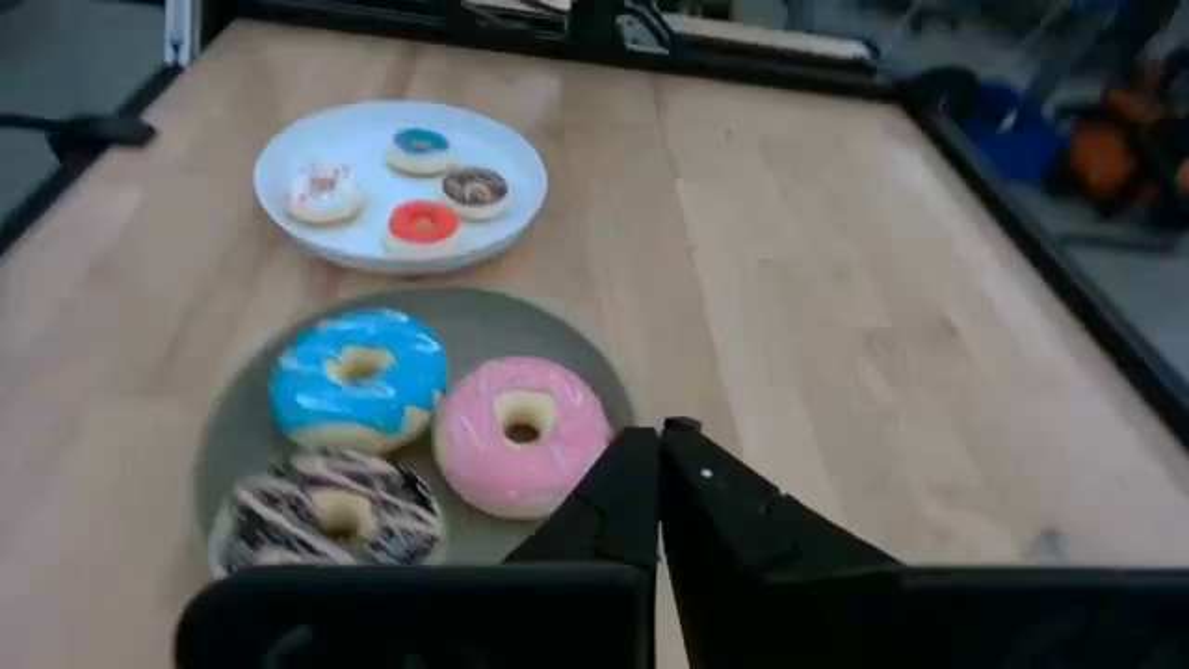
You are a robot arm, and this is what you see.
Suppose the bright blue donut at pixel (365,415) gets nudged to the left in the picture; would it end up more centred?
no
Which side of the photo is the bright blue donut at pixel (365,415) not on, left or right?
right
